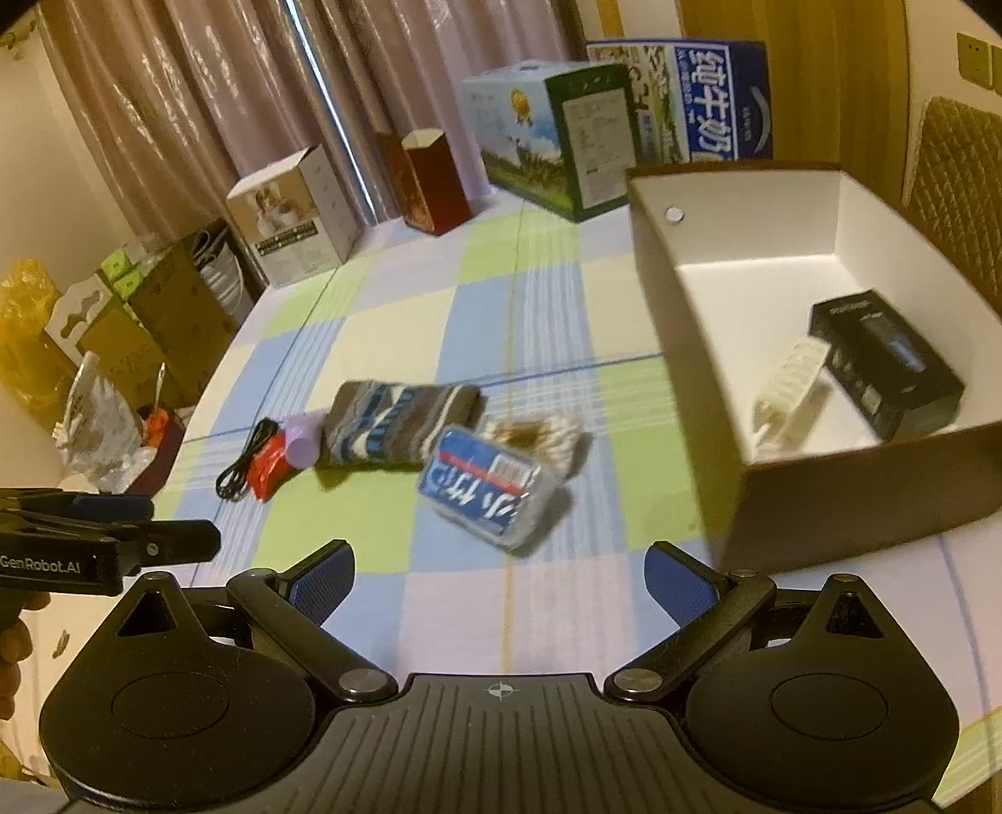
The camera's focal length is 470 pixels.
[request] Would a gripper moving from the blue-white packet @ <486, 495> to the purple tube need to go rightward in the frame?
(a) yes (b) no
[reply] b
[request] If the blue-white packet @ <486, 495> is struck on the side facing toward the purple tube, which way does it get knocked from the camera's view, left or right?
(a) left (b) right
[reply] b
